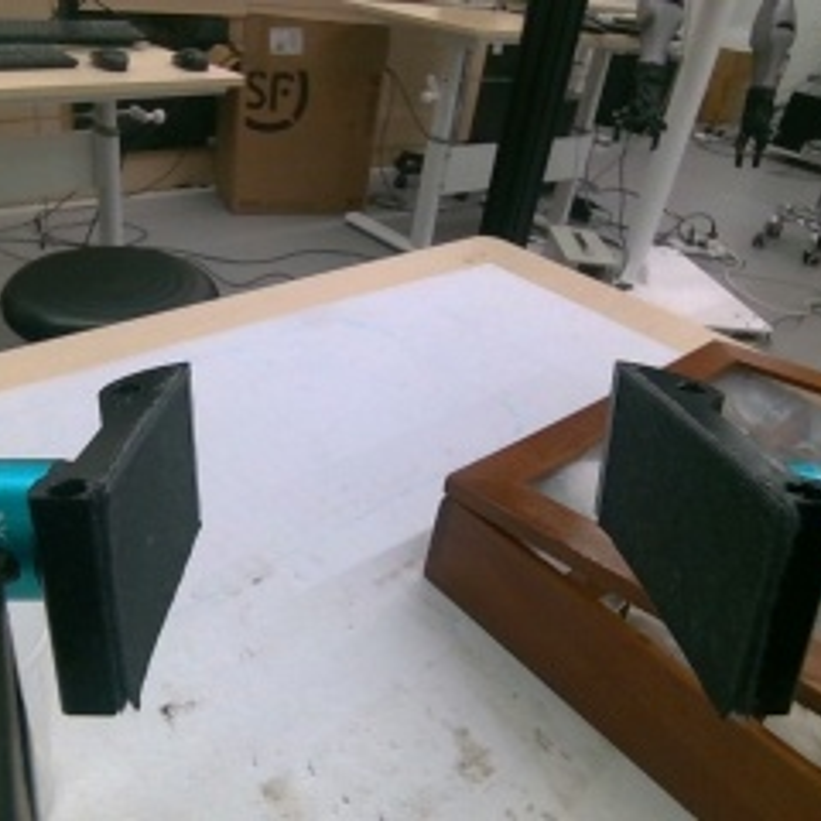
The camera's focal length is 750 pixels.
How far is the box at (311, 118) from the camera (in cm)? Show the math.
Physical span ≈ 52.8 cm
Edges: (224, 109), (373, 125)
Span in the image = √((373 - 224)² + (125 - 109)²) = 150 px
Depth = focal length · physical span / span in the image = 750 · 52.8 / 150 = 264.0 cm
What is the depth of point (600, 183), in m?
3.033
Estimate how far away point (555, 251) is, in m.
2.322
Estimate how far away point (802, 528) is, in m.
0.070
